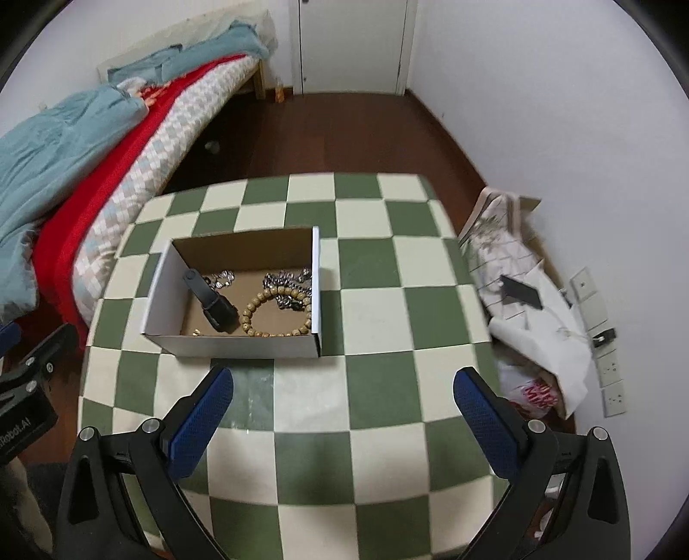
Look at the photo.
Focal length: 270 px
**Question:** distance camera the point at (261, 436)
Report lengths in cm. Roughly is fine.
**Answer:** 23 cm

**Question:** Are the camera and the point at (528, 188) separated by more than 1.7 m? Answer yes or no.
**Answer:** no

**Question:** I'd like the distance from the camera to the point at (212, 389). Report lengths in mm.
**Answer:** 91 mm

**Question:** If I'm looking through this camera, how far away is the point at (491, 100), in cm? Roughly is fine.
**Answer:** 82 cm

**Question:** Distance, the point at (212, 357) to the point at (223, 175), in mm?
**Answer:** 1181 mm

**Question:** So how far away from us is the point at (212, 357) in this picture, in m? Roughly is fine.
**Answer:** 0.27 m

